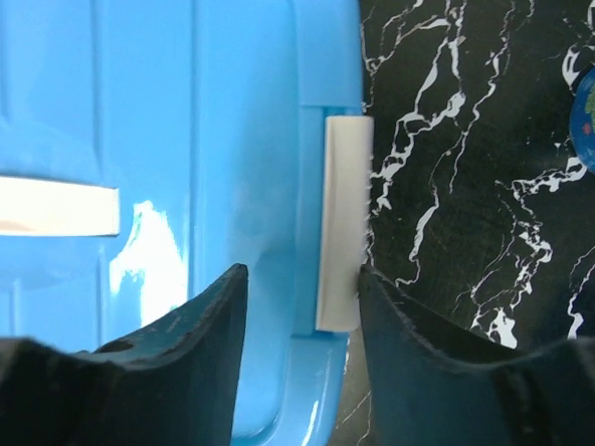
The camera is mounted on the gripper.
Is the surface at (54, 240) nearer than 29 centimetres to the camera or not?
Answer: yes
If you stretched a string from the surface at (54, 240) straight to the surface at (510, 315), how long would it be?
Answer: Straight line: 32.3 centimetres.
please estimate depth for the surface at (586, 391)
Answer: Estimated at 3.2 centimetres.
